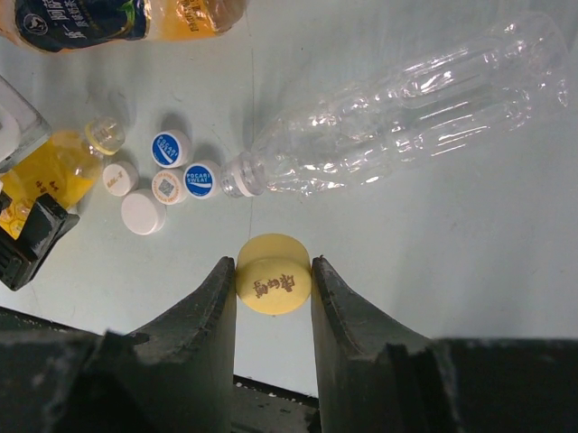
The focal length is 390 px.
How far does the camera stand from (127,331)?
0.386 meters

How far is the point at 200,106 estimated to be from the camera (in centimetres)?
30.7

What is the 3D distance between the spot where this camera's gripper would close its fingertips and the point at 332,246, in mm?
161

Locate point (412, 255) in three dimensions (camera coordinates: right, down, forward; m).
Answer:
(0.091, 0.029, 0.290)

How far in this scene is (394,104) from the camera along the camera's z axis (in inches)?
10.47

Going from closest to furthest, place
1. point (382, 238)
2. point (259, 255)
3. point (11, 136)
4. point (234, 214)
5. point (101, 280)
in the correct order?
1. point (259, 255)
2. point (11, 136)
3. point (382, 238)
4. point (234, 214)
5. point (101, 280)

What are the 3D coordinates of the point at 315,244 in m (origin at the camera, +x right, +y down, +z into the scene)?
(0.021, 0.022, 0.309)

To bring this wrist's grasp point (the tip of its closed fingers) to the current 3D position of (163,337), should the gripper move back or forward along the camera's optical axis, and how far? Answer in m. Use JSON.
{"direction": "back", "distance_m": 0.077}

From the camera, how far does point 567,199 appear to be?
0.254 metres

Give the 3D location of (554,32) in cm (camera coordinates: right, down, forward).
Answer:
(15.8, -11.0, 23.4)

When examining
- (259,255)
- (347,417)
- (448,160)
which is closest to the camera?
(347,417)

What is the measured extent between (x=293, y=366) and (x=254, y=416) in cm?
7.0

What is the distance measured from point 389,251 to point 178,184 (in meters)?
0.175

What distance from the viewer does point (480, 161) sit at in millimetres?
262

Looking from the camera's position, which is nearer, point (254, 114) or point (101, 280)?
point (254, 114)

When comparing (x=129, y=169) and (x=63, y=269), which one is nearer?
(x=129, y=169)

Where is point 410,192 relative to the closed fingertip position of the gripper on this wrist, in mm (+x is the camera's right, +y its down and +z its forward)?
(92, -35, 130)

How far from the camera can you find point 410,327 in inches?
11.94

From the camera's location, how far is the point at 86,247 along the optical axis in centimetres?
37.5

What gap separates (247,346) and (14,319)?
285 millimetres

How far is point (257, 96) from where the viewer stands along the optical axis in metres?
0.293

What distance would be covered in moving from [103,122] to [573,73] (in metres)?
0.343

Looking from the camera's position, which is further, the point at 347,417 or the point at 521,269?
the point at 521,269

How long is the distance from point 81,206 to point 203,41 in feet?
0.640

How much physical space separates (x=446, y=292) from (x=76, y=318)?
1.190 feet

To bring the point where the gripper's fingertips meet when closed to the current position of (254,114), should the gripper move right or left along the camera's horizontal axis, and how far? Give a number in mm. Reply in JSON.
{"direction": "left", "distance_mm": 21}

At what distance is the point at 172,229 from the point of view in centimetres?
34.2
